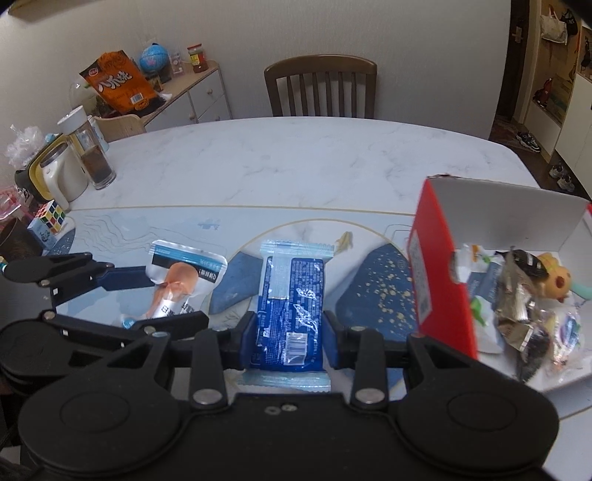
Relative to the blue packet at pixel (x=288, y=345), does the white kettle belong to the foreground or the background of the shot?
Answer: the background
Starting a slow downward pan at the top of the picture, which would a viewer see before the other: the blue packet at pixel (x=288, y=345) or the puzzle cube at pixel (x=56, y=214)?
Answer: the puzzle cube
Would a small pan to the right move the white kettle closer to the edge of the picture?
Answer: yes
Reading the picture downward from its upper edge, which comes last, the blue packet at pixel (x=288, y=345) or the white kettle?
Answer: the blue packet
For someone standing across from the camera and looking straight back at it, is the white kettle to the left or right of the blue packet at pixel (x=288, y=345)?
Answer: right
Would a depth camera at this viewpoint give the blue packet at pixel (x=288, y=345) a lesser depth reading than the puzzle cube at pixel (x=56, y=214)?
Answer: yes
